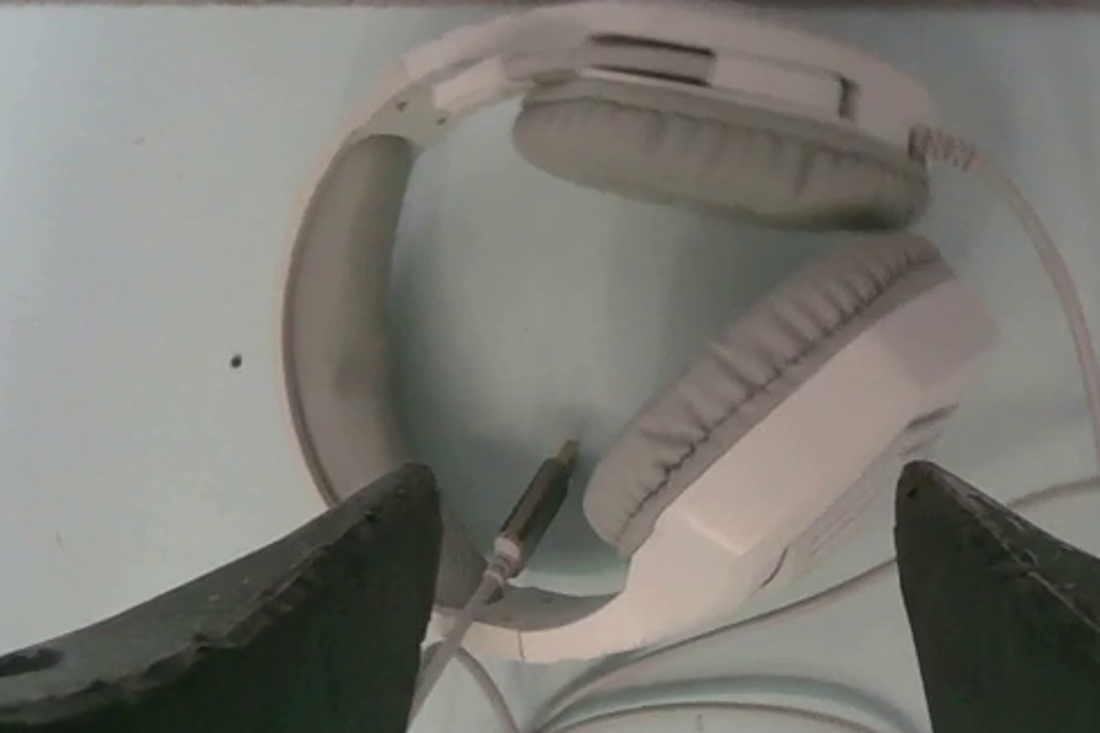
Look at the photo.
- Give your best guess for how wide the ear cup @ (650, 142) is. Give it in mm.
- Just about 26mm.
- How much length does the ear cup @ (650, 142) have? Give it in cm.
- About 10.8cm, I think.
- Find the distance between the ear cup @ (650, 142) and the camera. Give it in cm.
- About 24.3cm.
